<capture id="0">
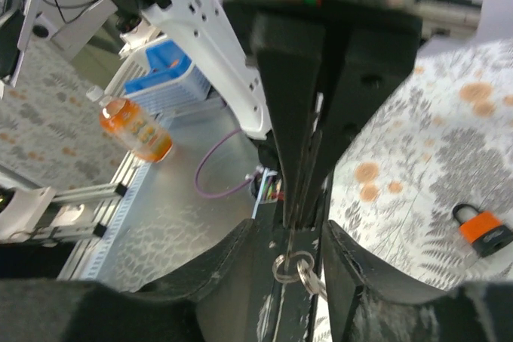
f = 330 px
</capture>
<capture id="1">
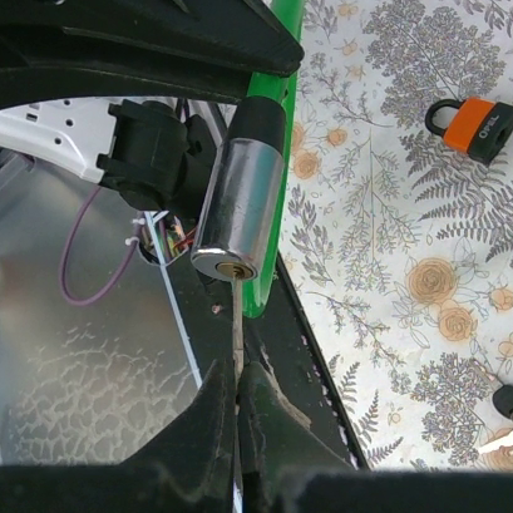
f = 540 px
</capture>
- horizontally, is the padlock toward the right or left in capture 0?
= right
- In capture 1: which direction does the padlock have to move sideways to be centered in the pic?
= left
